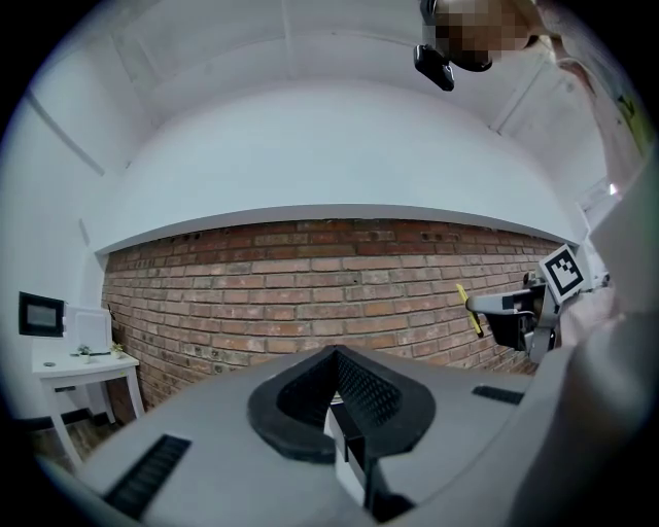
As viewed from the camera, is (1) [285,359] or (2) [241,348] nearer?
(1) [285,359]

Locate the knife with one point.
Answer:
[475,321]

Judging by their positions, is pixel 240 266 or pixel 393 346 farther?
pixel 240 266

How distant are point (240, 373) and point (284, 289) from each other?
508 mm

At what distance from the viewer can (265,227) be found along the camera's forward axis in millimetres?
627

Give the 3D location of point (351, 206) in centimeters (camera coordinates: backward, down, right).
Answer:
(-51.6, -20.5, 6.8)

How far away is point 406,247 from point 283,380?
65.9 cm

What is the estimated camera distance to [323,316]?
1.761 ft

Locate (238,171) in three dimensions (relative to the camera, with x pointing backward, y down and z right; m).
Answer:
(-0.544, -0.401, -0.398)

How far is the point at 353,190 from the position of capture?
0.517 m

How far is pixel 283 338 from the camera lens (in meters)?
0.514

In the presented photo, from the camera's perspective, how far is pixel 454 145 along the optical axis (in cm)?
64.8

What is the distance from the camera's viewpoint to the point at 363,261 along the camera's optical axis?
59.4 cm

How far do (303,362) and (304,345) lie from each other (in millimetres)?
484

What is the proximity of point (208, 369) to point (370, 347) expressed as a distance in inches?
25.60

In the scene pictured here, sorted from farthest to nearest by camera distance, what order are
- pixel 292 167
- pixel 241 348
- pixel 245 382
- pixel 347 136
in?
pixel 347 136 > pixel 292 167 > pixel 241 348 > pixel 245 382

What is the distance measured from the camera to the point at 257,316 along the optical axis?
0.530 m

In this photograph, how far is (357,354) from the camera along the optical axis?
0.094 meters
